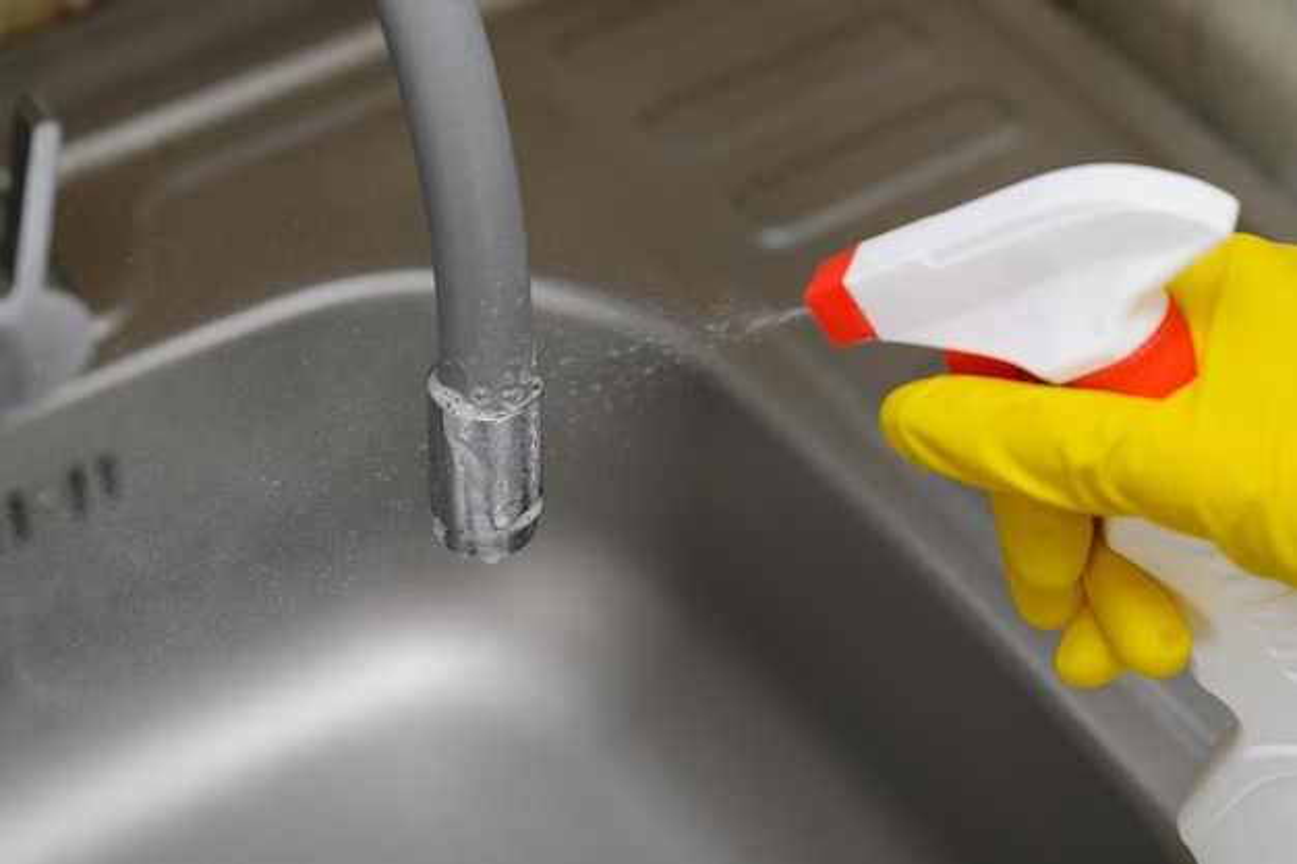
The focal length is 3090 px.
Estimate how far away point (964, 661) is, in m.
0.895
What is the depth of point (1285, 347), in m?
0.699
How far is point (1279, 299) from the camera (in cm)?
70.9
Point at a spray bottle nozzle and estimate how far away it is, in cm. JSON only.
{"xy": [1039, 278], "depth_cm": 68.6}
